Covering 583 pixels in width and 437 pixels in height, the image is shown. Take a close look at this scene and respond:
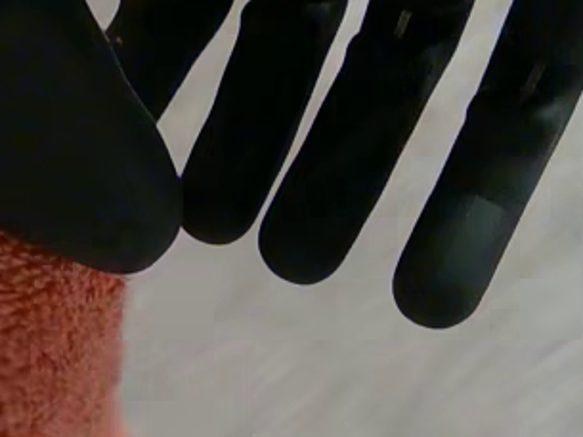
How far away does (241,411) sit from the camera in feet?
1.779

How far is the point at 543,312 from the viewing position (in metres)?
0.576

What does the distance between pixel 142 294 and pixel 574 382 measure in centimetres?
32.6

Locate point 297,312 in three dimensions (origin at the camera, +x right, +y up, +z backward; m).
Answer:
(0.004, -0.069, -0.556)

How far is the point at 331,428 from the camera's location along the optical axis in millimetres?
548

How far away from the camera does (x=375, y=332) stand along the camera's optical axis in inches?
22.07

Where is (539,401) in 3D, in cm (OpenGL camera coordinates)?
(18.3, -13.6, -56.7)

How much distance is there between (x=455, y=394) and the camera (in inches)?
22.08

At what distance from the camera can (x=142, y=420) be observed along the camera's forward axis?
53.3 centimetres

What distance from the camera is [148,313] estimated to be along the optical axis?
21.43 inches

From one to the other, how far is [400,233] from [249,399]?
166 mm

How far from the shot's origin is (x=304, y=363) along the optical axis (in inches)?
21.73

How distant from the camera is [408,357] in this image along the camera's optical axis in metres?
0.561

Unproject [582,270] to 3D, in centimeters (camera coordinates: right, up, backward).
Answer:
(21.4, -4.0, -58.3)
